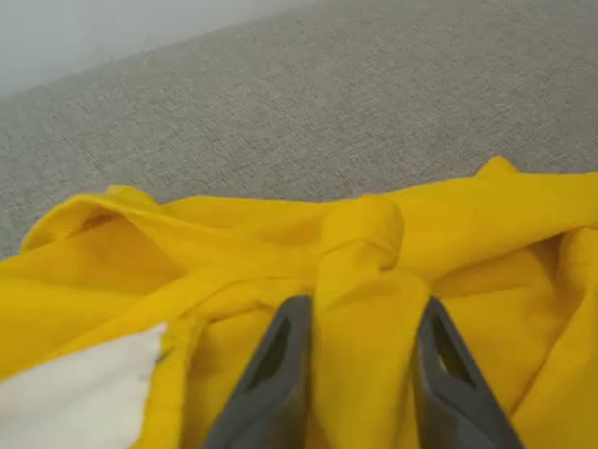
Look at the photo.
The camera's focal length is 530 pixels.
nearer the camera, the spot at (481, 24) or the spot at (42, 134) ... The spot at (42, 134).
spatial distance the spot at (42, 134) to the spot at (481, 24) ... 11 inches.
the spot at (262, 96) z distance from camera ... 11 inches.
the spot at (37, 160) depth value ... 10 inches.
z offset the spot at (210, 37) from the spot at (577, 429) ... 8 inches.
